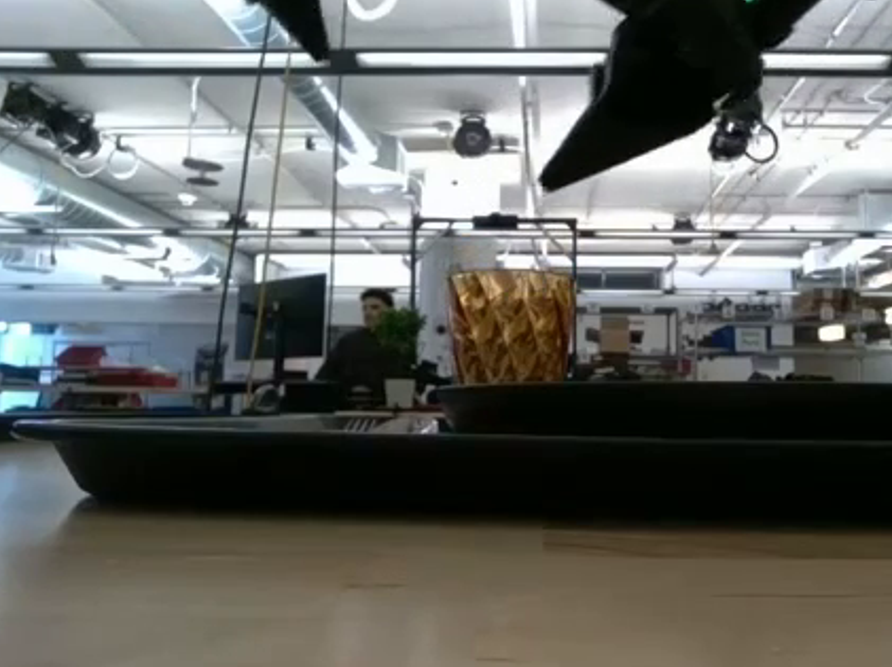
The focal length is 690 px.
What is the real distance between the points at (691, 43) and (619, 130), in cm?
7.2
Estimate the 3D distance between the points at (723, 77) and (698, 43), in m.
0.017
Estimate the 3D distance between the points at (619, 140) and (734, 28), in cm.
8.3
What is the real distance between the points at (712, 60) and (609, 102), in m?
0.072
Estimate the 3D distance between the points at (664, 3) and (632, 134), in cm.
7.8
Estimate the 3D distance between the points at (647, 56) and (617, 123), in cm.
3.7
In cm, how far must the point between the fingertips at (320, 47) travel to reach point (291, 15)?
2.3
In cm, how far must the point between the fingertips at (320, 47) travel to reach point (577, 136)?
18.2
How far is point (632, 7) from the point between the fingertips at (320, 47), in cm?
18.8
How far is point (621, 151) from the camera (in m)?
0.352
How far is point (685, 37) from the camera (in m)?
0.286
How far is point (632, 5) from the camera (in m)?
0.378
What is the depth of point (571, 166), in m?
0.358
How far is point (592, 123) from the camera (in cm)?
35.0
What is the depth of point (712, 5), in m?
0.280
